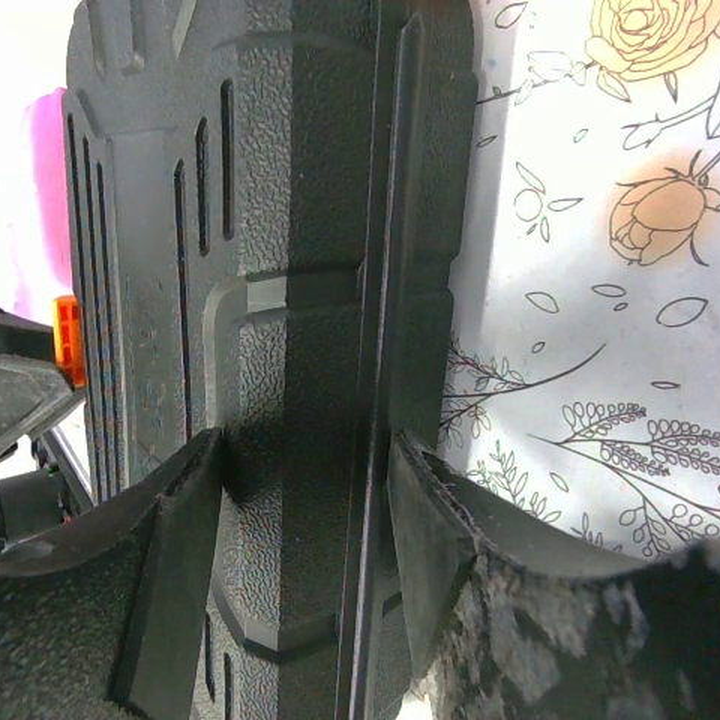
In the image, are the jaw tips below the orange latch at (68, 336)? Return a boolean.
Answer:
true
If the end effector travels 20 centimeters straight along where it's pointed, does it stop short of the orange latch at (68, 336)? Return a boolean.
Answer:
false
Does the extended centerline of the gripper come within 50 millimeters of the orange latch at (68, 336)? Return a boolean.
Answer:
false
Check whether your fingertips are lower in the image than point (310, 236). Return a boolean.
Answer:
true
